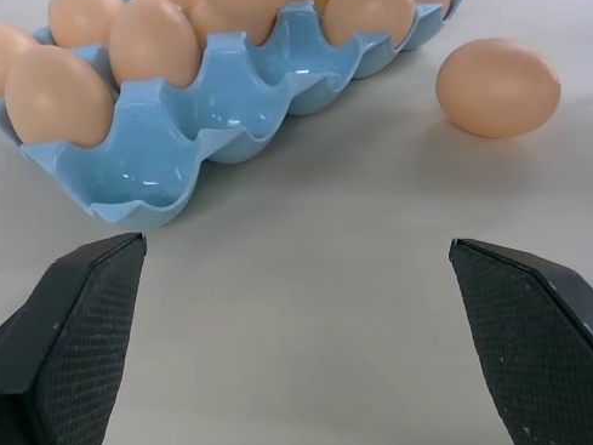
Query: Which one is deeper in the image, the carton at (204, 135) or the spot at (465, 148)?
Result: That would be the spot at (465, 148).
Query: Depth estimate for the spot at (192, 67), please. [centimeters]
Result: Around 18.7 cm.
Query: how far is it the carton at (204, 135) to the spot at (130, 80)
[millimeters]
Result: I'd say 51 mm.
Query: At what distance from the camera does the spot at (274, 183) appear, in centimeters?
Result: Approximately 19.0 cm.
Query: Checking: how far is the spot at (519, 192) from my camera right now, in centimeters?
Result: Looks like 18.3 cm.
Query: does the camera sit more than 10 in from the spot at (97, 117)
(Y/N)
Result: N
